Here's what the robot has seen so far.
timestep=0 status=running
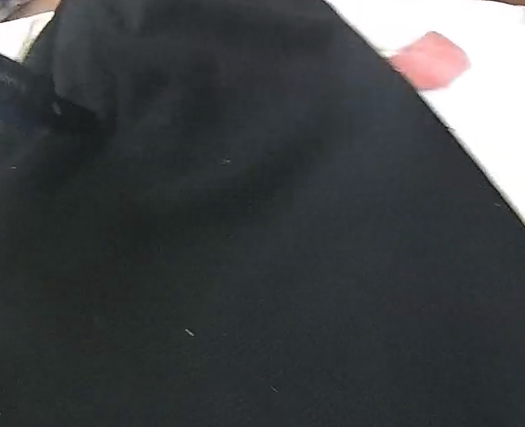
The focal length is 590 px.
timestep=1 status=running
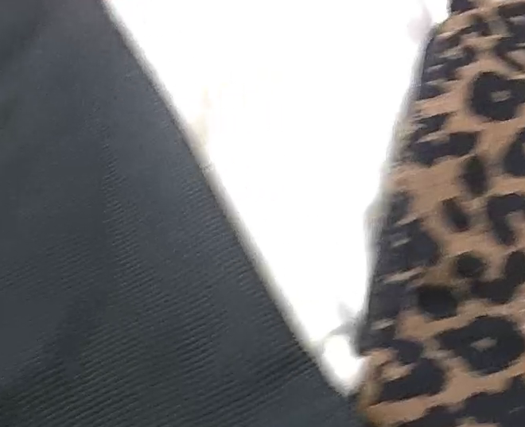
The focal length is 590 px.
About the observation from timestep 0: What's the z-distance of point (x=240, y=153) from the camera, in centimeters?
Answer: approx. 28.7 centimetres
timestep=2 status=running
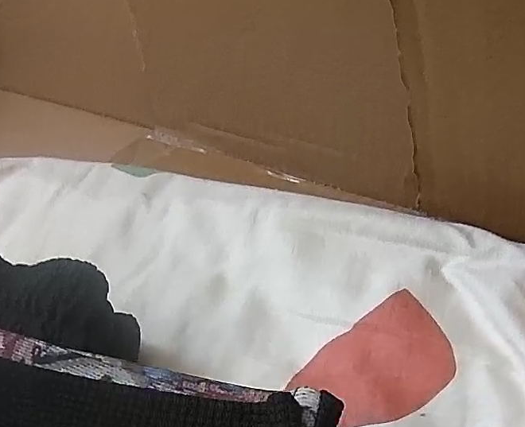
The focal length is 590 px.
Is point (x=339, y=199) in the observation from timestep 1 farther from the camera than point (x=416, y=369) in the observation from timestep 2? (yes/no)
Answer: yes
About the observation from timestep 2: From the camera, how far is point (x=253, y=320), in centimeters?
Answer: approx. 25.4 centimetres
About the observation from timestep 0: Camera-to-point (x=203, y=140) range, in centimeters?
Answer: approx. 29.6 centimetres
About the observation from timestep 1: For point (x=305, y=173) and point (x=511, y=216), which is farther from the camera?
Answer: point (x=305, y=173)
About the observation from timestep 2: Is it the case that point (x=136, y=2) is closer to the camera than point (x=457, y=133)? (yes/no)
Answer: no
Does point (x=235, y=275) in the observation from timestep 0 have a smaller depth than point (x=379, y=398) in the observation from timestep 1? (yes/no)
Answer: no
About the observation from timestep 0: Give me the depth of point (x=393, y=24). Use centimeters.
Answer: approx. 36.1 centimetres
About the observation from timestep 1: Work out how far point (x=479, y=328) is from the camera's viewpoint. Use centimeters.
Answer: approx. 18.7 centimetres
